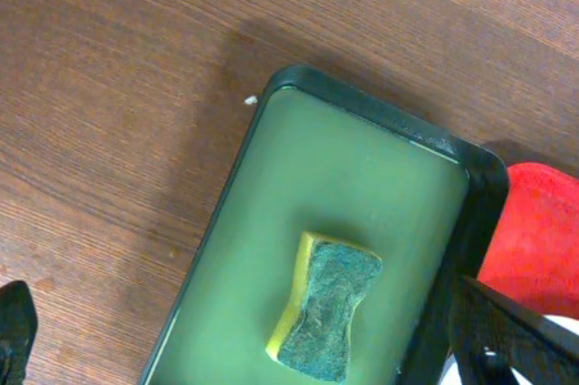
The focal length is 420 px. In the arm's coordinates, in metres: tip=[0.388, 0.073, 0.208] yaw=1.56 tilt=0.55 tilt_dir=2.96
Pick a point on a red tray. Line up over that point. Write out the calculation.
Red tray: pixel (570, 256)
Spot straight below the gripper: (214, 226)
Gap right in the image ~ 0.290 m
Gap up in the image ~ -0.027 m
Image right, in the arm's axes = (cos(yaw), sin(yaw)) = (cos(1.56), sin(1.56)) = (0.011, 1.000)
Image up, in the arm's axes = (-sin(yaw), cos(yaw)) = (-1.000, 0.011)
Move = gap right * image right + gap up * image up = 0.290 * (0.011, 1.000) + (-0.027) * (-1.000, 0.011) = (0.030, 0.290) m
Goal = tip + move = (0.388, 0.073) + (0.030, 0.290) = (0.418, 0.363) m
Distance to move = sqrt(0.030**2 + 0.290**2) = 0.292 m
Lined up already (within 0.02 m)? 0.292 >= 0.02, so no
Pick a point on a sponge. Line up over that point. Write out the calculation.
Sponge: pixel (338, 268)
Spot straight below the gripper: (214, 226)
Gap right in the image ~ 0.086 m
Gap up in the image ~ -0.028 m
Image right, in the arm's axes = (cos(yaw), sin(yaw)) = (cos(1.56), sin(1.56)) = (0.011, 1.000)
Image up, in the arm's axes = (-sin(yaw), cos(yaw)) = (-1.000, 0.011)
Move = gap right * image right + gap up * image up = 0.086 * (0.011, 1.000) + (-0.028) * (-1.000, 0.011) = (0.029, 0.086) m
Goal = tip + move = (0.388, 0.073) + (0.029, 0.086) = (0.417, 0.159) m
Distance to move = sqrt(0.029**2 + 0.086**2) = 0.091 m
Lined up already (within 0.02 m)? 0.091 >= 0.02, so no
